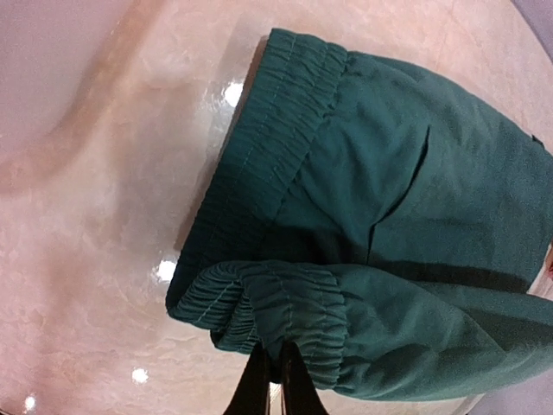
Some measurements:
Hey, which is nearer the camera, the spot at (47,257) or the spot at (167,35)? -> The spot at (167,35)
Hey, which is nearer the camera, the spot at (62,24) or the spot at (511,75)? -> The spot at (62,24)
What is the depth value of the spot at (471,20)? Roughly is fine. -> 194 millimetres
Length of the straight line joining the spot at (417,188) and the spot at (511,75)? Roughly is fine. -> 184 millimetres
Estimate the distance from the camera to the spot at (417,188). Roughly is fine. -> 216 millimetres
